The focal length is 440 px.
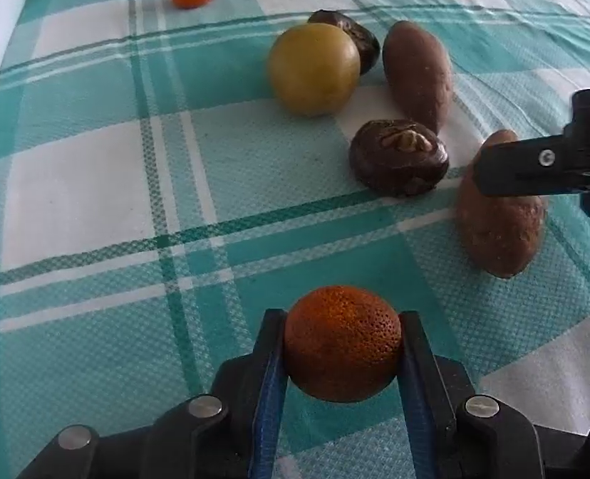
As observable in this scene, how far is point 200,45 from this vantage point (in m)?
0.265

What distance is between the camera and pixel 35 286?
16.1 cm

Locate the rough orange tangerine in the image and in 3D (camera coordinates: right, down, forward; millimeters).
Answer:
[342, 344], at (11, 25, 103)

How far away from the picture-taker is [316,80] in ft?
0.663

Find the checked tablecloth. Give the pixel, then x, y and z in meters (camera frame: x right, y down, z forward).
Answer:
[74, 194], at (-0.105, -0.020, 0.190)

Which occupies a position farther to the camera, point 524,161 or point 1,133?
point 1,133

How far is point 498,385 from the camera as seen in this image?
14.8 centimetres

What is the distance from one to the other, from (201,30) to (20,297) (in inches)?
8.41

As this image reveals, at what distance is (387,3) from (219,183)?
0.778 ft

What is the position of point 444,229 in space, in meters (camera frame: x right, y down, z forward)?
(0.067, -0.004, 0.189)

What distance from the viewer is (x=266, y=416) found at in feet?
0.272

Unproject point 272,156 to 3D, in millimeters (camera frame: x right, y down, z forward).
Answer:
(-11, -40, 210)

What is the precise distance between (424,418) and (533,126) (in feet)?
0.760

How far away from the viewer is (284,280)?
0.173m

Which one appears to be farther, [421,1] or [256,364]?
[421,1]

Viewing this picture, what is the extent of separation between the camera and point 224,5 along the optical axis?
0.302 meters

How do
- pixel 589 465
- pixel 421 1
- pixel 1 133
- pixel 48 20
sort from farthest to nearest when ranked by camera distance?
pixel 421 1 → pixel 48 20 → pixel 1 133 → pixel 589 465

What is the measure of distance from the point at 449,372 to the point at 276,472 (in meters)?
0.074

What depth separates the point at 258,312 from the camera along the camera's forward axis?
0.538 feet
